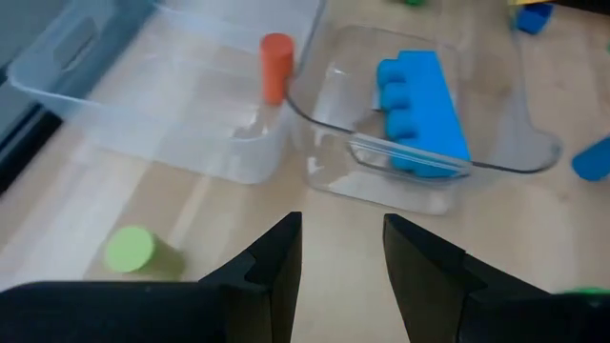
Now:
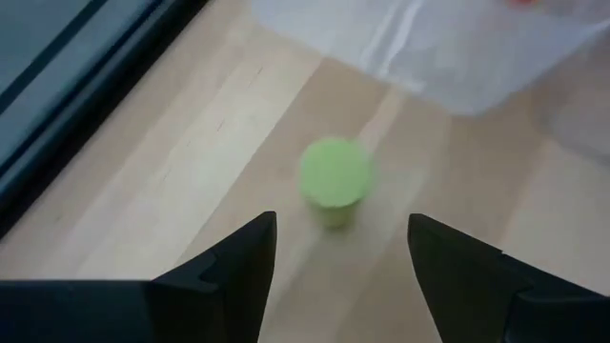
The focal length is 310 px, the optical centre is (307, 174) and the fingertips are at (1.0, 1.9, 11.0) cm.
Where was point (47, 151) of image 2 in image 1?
out of view
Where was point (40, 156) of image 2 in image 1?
out of view
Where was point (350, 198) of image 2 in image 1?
[139, 263]
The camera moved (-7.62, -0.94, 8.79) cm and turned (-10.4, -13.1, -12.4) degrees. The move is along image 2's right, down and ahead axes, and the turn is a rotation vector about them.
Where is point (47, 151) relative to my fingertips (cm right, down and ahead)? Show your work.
In image 1: out of view, so can't triangulate
Estimated depth ≈ 18.9 cm
Right of the camera ≈ -16.1 cm
Down from the camera ≈ -1.5 cm
From the fingertips = (right, down, depth) - fingertips = (-16.1, -1.5, 18.9) - (1.0, 1.9, 11.0) = (-17.1, -3.4, 7.9) cm
Between the fingers? no
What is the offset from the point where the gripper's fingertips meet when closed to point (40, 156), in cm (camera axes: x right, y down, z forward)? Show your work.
In image 1: out of view, so can't triangulate
Estimated depth ≈ 18.8 cm
Right of the camera ≈ -16.5 cm
Down from the camera ≈ -1.1 cm
From the fingertips = (right, down, depth) - fingertips = (-16.5, -1.1, 18.8) - (1.0, 1.9, 11.0) = (-17.5, -3.0, 7.8) cm
Between the fingers? no
